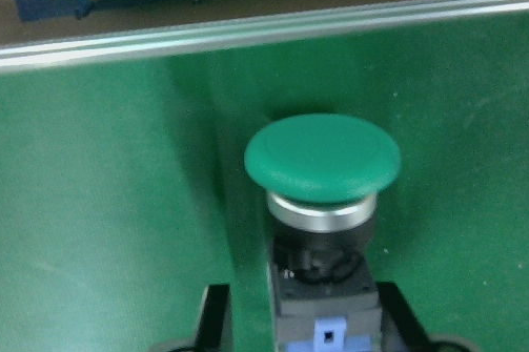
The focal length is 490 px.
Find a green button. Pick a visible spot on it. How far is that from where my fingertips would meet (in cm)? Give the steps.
Where the fingertips would meet: at (301, 311), depth: about 16.0 cm
Green button: at (322, 159), depth: about 12.6 cm
Forward = object depth - fingertip depth = 12.6 - 16.0 = -3.4 cm
Right of the fingertips: about 0.3 cm
Down from the fingertips: about -5.2 cm
Straight-line distance = sqrt(forward^2 + right^2 + down^2) = sqrt((-3.4)^2 + 0.3^2 + (-5.2)^2) = 6.2 cm
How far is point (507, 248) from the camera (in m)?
0.166
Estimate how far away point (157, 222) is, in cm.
15.2
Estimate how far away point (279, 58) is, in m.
0.134
